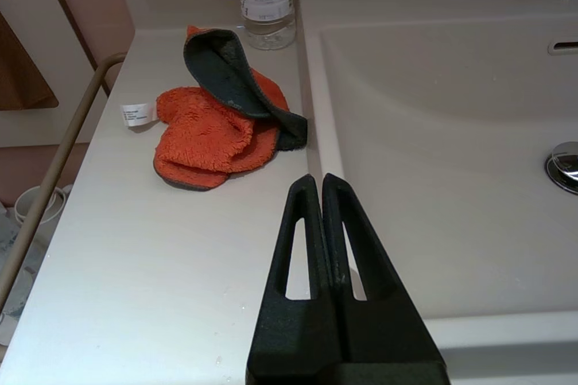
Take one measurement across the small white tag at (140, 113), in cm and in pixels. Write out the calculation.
Real size ≈ 3.2 cm
Edges: (123, 116), (156, 112)
Apparent size = √((156 − 123)² + (116 − 112)²) = 33 px
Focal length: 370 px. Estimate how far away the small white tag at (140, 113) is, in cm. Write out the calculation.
Depth = focal length × real size / apparent size = 370 × 3.2 / 33 = 35.9 cm
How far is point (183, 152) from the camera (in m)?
0.317
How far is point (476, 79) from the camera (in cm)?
43.7
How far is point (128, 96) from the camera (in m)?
0.422
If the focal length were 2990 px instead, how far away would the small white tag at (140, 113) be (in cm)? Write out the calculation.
Depth = focal length × real size / apparent size = 2990 × 3.2 / 33 = 289.9 cm
